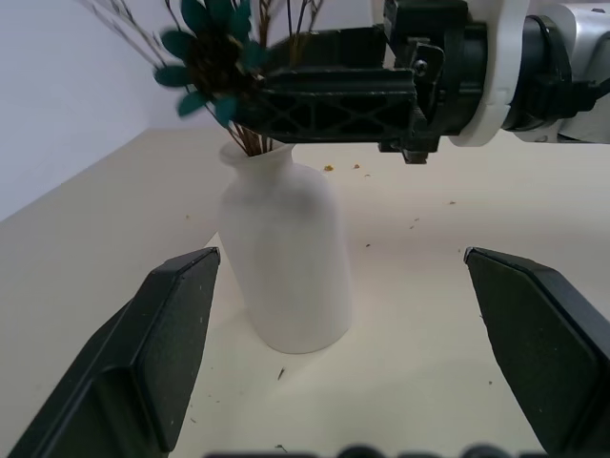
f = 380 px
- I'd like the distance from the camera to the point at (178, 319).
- ~74 mm.
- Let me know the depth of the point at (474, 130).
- ~163 mm.
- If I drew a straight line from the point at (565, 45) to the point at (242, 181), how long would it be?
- ~160 mm.
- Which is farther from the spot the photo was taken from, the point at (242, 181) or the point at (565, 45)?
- The point at (242, 181).
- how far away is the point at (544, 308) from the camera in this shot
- ~70 mm.
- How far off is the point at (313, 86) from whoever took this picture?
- ~123 mm.
